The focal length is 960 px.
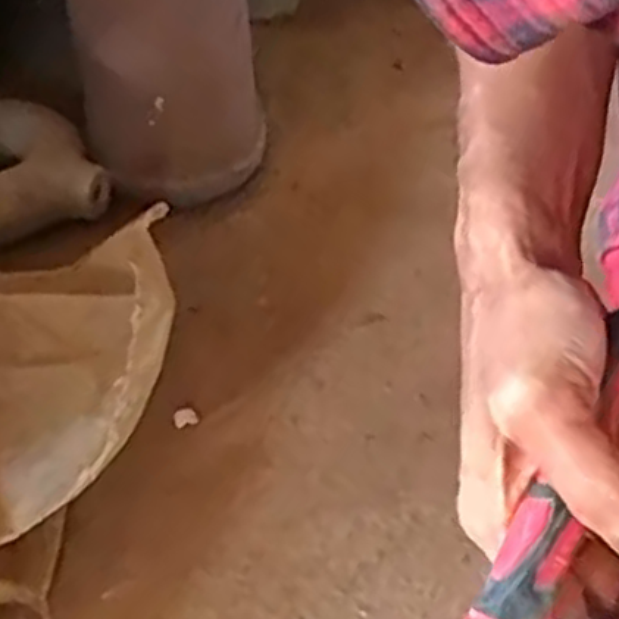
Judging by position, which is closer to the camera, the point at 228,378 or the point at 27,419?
the point at 27,419

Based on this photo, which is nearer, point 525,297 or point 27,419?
point 525,297

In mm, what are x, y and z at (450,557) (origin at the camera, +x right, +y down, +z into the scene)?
(79, 138, 549)

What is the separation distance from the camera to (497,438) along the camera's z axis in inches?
12.82

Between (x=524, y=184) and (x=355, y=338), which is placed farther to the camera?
(x=355, y=338)

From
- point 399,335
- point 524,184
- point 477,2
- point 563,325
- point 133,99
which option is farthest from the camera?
point 133,99

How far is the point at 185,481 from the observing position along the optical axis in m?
0.60

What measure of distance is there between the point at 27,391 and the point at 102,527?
3.62 inches

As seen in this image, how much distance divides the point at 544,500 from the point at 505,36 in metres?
0.16

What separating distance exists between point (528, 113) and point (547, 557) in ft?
0.54

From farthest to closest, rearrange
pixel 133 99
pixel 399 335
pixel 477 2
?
1. pixel 133 99
2. pixel 399 335
3. pixel 477 2

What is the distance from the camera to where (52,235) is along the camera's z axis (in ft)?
2.53

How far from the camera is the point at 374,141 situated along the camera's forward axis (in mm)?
873

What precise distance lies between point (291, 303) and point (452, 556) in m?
0.25

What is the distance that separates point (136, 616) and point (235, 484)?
101 mm

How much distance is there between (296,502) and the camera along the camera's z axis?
22.93 inches

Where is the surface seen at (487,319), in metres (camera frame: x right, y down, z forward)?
(0.061, 0.003, 0.334)

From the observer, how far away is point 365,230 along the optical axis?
78.2cm

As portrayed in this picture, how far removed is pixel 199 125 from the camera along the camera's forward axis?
77.3cm

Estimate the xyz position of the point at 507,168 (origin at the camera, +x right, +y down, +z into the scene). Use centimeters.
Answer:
(7.5, -5.3, 36.2)

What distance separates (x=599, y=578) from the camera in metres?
0.35

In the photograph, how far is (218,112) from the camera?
777mm

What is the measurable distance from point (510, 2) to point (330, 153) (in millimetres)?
658
